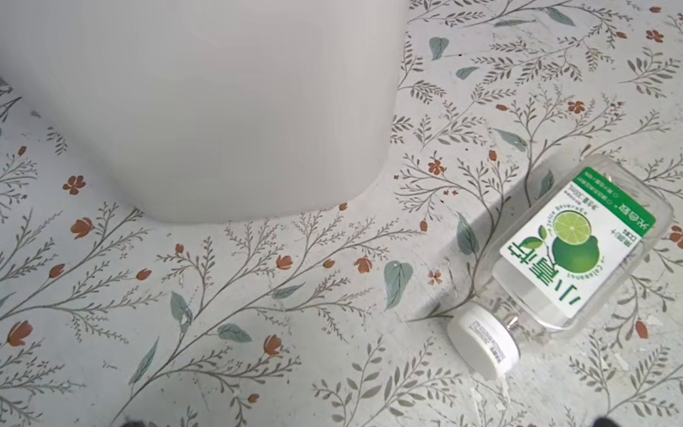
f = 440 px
(1) Give the depth of the surface at 397,191 relative to the camera.
[1] 541mm
[2] 336mm
Solution: 2
(2) The surface at 362,211 and the surface at 77,327: distance?
[1] 203mm
[2] 970mm
[3] 444mm
[4] 93mm
Solution: 1
(3) How far away from the viewer does the surface at 362,211 sit?
[1] 709mm
[2] 330mm
Solution: 2
